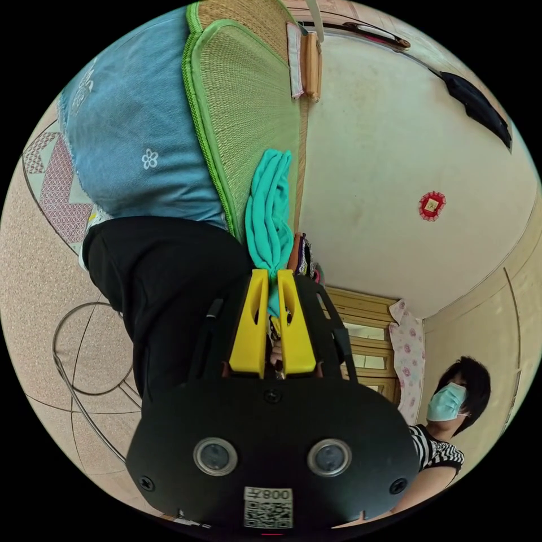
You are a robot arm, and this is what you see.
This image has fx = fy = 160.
Q1. What depth would a depth sensor at the camera report for the surface at 355,254? Tell me briefly.
A1. Seen from the camera, the surface at 355,254 lies at a depth of 6.8 ft.

Q2. What depth would a depth sensor at the camera report for the surface at 249,153? Tell me briefly.
A2. Seen from the camera, the surface at 249,153 lies at a depth of 1.0 ft.

Q3. What depth would a depth sensor at the camera report for the surface at 390,253? Tell me briefly.
A3. Seen from the camera, the surface at 390,253 lies at a depth of 6.0 ft.

Q4. What depth would a depth sensor at the camera report for the surface at 392,284? Tell me briefly.
A4. Seen from the camera, the surface at 392,284 lies at a depth of 7.6 ft.

Q5. What depth would a depth sensor at the camera report for the surface at 322,257? Tell me briefly.
A5. Seen from the camera, the surface at 322,257 lies at a depth of 7.7 ft.

Q6. What depth would a depth sensor at the camera report for the surface at 387,393? Tell me briefly.
A6. Seen from the camera, the surface at 387,393 lies at a depth of 5.8 ft.

Q7. Say the depth of the surface at 304,192. Tell me briefly.
A7. Looking through the camera, the surface at 304,192 is about 5.1 ft away.

